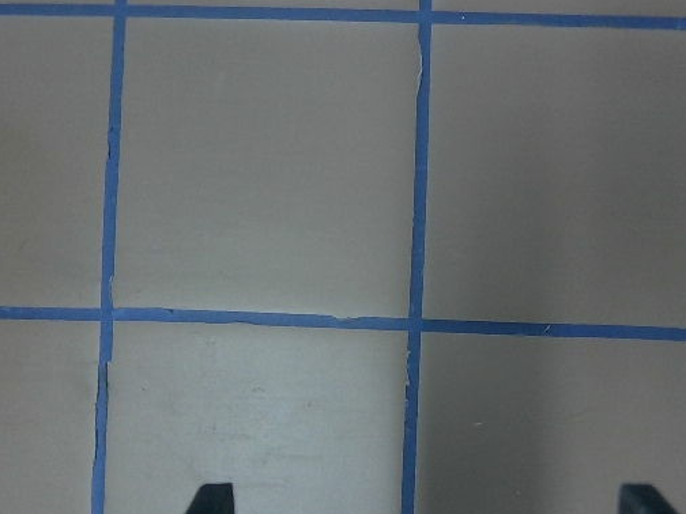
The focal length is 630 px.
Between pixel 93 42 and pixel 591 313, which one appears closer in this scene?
pixel 591 313

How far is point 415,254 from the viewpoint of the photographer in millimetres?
484

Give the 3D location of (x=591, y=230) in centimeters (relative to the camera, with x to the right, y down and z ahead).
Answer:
(19.0, -2.0, 47.5)

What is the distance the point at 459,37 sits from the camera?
488mm

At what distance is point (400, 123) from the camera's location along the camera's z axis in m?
0.489

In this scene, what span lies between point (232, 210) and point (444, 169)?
0.167m

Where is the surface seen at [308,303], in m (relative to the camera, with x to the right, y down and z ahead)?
(-0.027, 0.036, 0.489)

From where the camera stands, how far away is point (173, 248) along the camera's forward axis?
49.8cm

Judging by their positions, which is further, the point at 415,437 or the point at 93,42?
the point at 93,42

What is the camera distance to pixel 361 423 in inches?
18.98

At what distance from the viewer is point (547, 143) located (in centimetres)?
48.0

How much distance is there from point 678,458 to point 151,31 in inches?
20.57

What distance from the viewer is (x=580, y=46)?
48.0 cm

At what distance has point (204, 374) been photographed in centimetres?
49.2

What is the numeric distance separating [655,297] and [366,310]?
0.721 ft

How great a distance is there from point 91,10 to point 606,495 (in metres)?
0.548

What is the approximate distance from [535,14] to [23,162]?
415 millimetres

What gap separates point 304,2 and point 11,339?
0.349 metres

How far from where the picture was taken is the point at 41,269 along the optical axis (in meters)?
0.505

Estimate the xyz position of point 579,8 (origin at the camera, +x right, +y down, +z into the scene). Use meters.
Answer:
(0.181, -0.191, 0.482)
